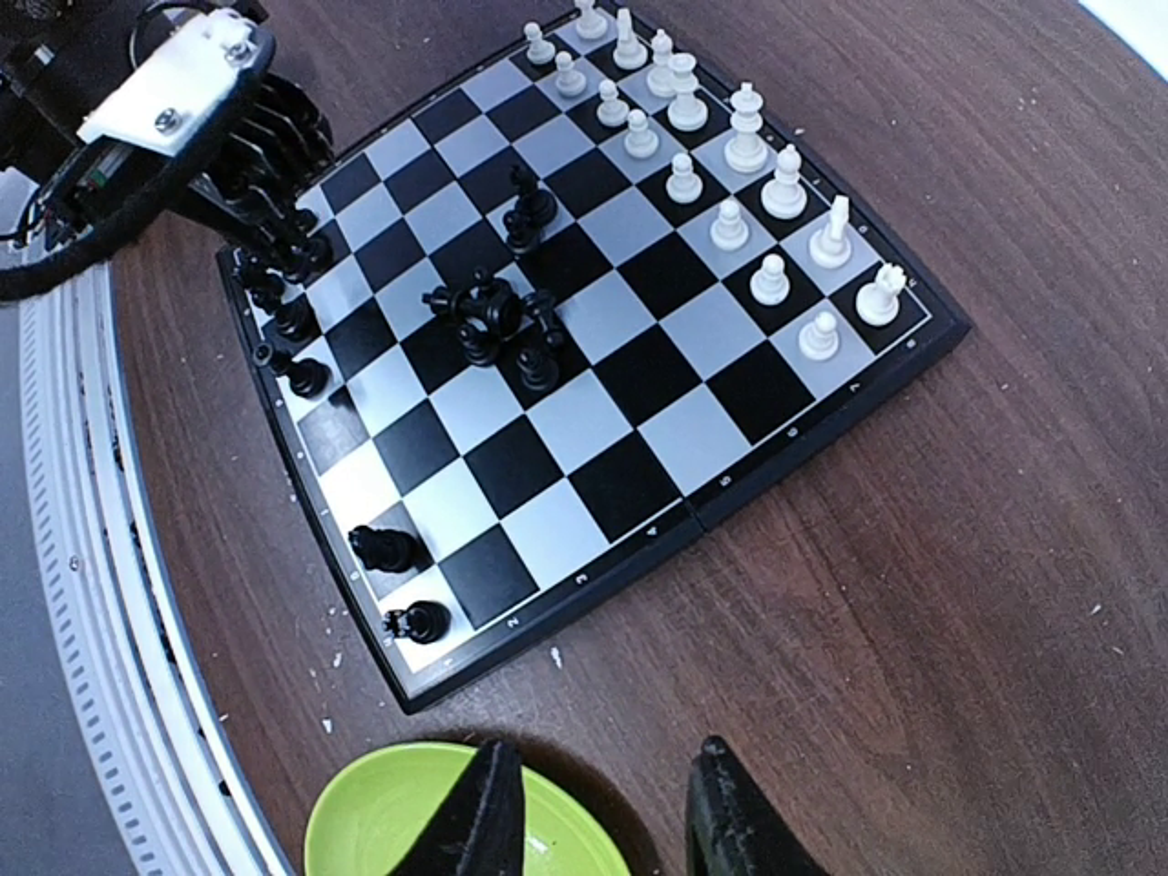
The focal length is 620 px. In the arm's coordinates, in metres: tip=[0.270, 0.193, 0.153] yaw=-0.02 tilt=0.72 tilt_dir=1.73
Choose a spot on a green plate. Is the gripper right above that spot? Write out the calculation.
Green plate: pixel (371, 813)
Going straight down, the gripper lands at: (661, 679)
Error right in the picture: about -0.126 m
Error up in the picture: about -0.066 m
Picture right, in the arm's axes = (cos(yaw), sin(yaw)) = (cos(-0.02), sin(-0.02)) = (1.000, -0.020)
Picture up, in the arm's axes = (-sin(yaw), cos(yaw)) = (0.020, 1.000)
Move = error right * picture right + error up * picture up = -0.126 * (1.000, -0.020) + (-0.066) * (0.020, 1.000) = (-0.127, -0.063) m
New position = tip + move = (0.270, 0.193) + (-0.127, -0.063) = (0.143, 0.130) m
Length of the move = sqrt((-0.127)^2 + (-0.063)^2) = 0.142 m
Lined up (within 0.02 m)? 0.142 >= 0.02, so no
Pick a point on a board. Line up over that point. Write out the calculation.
Board: pixel (541, 502)
Going straight down, the gripper lands at: (661, 679)
Error right in the picture: about -0.043 m
Error up in the picture: about 0.070 m
Picture right, in the arm's axes = (cos(yaw), sin(yaw)) = (cos(-0.02), sin(-0.02)) = (1.000, -0.020)
Picture up, in the arm's axes = (-sin(yaw), cos(yaw)) = (0.020, 1.000)
Move = error right * picture right + error up * picture up = -0.043 * (1.000, -0.020) + 0.070 * (0.020, 1.000) = (-0.042, 0.071) m
New position = tip + move = (0.270, 0.193) + (-0.042, 0.071) = (0.228, 0.264) m
Length of the move = sqrt((-0.042)^2 + 0.071^2) = 0.082 m
Lined up to begin with (within 0.02 m)? 0.082 >= 0.02, so no
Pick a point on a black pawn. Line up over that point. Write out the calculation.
Black pawn: pixel (305, 375)
Going straight down, the gripper lands at: (661, 679)
Error right in the picture: about -0.154 m
Error up in the picture: about 0.130 m
Picture right, in the arm's axes = (cos(yaw), sin(yaw)) = (cos(-0.02), sin(-0.02)) = (1.000, -0.020)
Picture up, in the arm's axes = (-sin(yaw), cos(yaw)) = (0.020, 1.000)
Move = error right * picture right + error up * picture up = -0.154 * (1.000, -0.020) + 0.130 * (0.020, 1.000) = (-0.151, 0.133) m
New position = tip + move = (0.270, 0.193) + (-0.151, 0.133) = (0.119, 0.326) m
Length of the move = sqrt((-0.151)^2 + 0.133^2) = 0.201 m
Lined up to begin with (within 0.02 m)? 0.201 >= 0.02, so no
